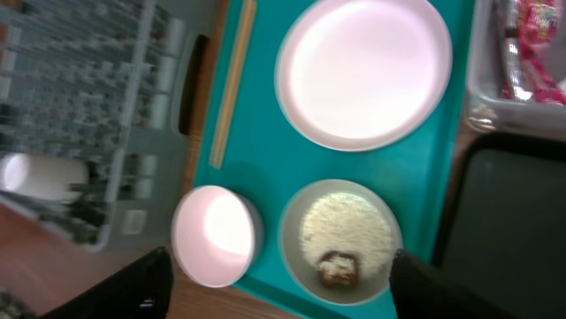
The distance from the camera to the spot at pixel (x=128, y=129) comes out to 353 mm.
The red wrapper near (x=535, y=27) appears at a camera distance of 248 mm.
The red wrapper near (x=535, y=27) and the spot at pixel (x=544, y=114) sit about 116 mm from each other.
